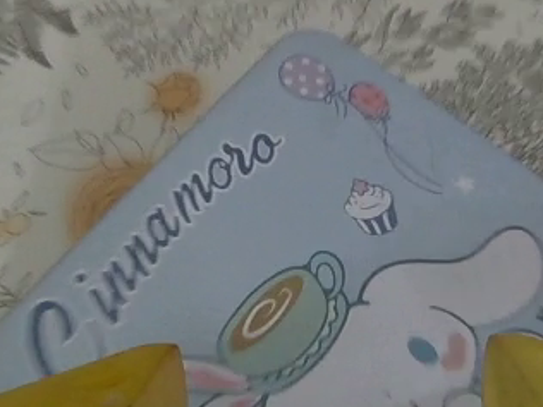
Prompt: How far is the point at (504, 47) from where the picture was taken?
Response: 31.2 cm

Prompt: From where this photo was taken, how far away is the point at (521, 55)?
Response: 31.2 cm

Prompt: What's the camera depth reading for the point at (200, 93)?
Response: 27.8 cm

